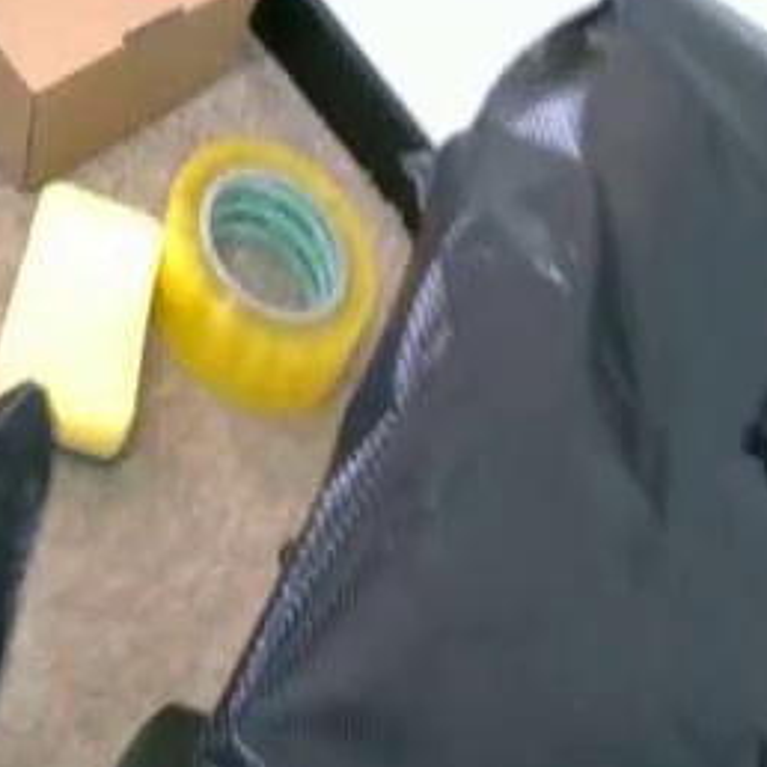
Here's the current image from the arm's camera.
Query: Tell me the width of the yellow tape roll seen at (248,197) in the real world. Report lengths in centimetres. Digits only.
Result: 12.1
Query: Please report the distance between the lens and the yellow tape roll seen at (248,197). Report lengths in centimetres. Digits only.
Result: 56.3
